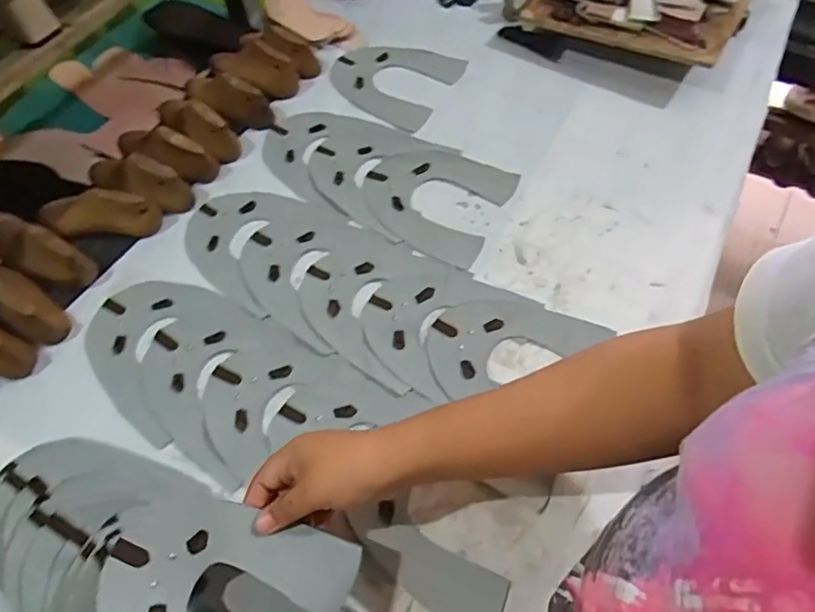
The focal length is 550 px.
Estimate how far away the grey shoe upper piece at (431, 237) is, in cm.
63.6
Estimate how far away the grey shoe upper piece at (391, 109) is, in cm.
74.5
